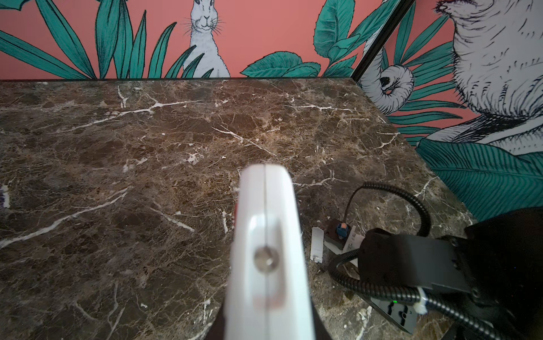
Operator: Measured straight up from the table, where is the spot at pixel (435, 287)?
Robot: 21.5cm
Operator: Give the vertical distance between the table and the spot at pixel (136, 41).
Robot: 6.7cm
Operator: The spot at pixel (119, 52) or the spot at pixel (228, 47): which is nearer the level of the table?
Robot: the spot at pixel (119, 52)
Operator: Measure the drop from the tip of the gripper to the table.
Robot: 24.9cm
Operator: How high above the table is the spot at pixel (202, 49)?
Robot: 5.4cm
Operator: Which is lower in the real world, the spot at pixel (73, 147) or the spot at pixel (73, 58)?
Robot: the spot at pixel (73, 147)
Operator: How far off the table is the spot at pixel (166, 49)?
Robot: 5.2cm
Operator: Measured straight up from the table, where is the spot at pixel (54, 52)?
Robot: 3.9cm
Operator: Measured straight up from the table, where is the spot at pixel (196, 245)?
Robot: 0.0cm
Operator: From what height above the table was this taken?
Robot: 35.1cm
